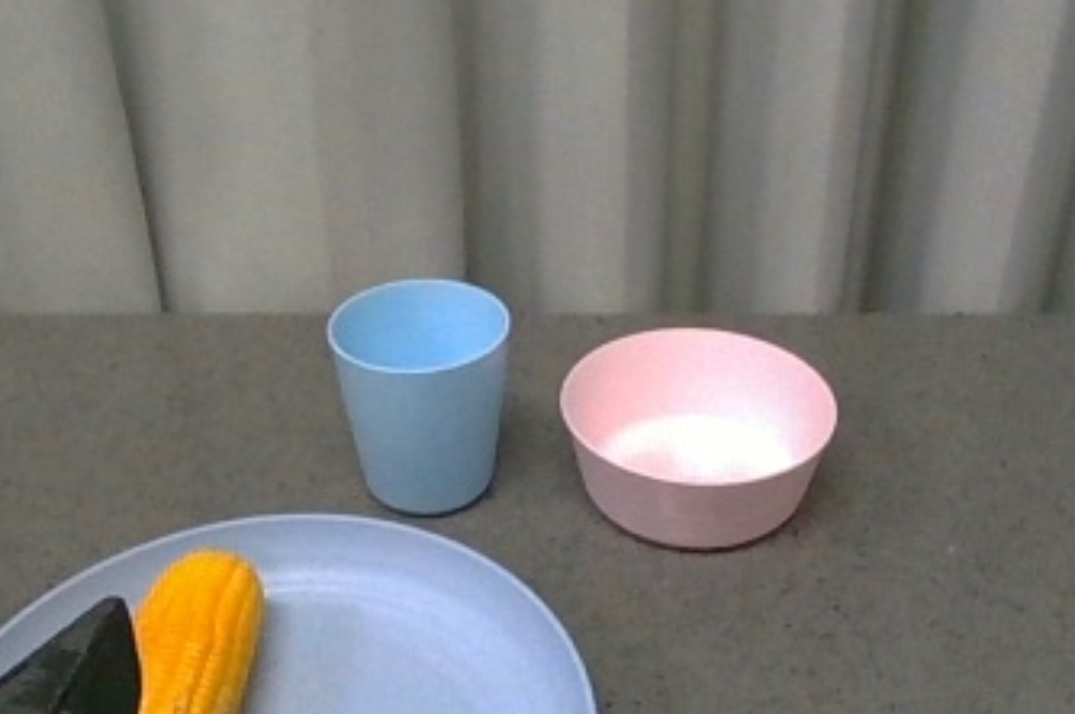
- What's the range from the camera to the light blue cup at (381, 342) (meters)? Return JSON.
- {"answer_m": 0.571}
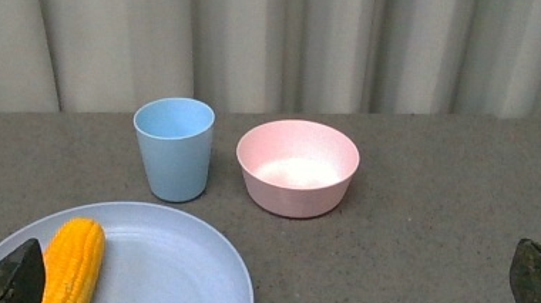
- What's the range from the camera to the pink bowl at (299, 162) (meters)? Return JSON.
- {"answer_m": 0.604}
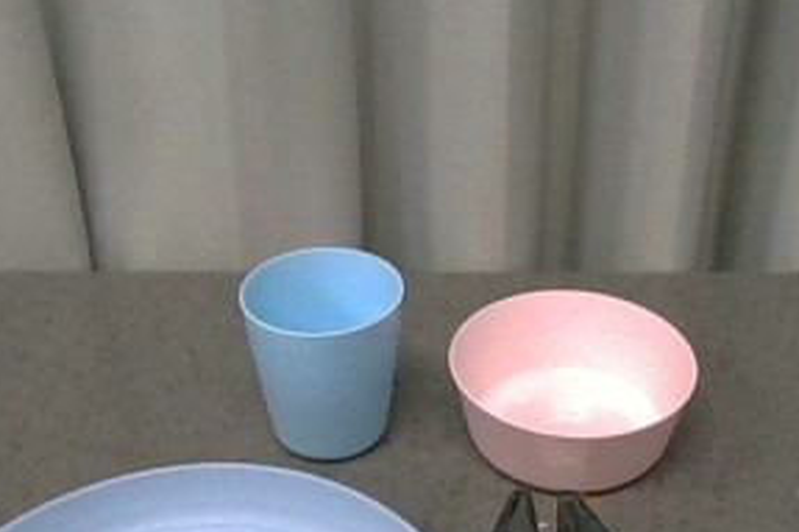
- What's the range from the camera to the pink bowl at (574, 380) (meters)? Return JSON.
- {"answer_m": 0.585}
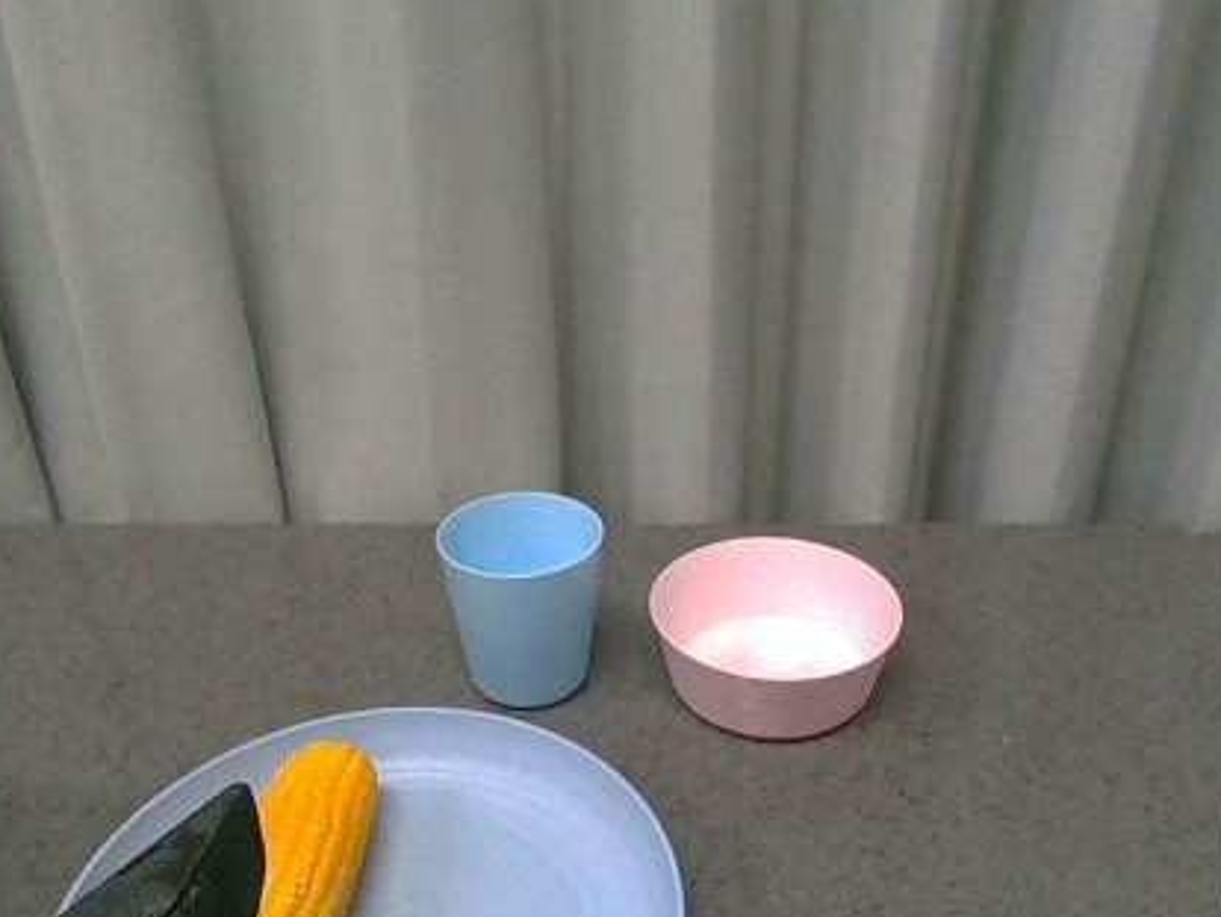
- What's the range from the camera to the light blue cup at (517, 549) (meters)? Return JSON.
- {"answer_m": 0.579}
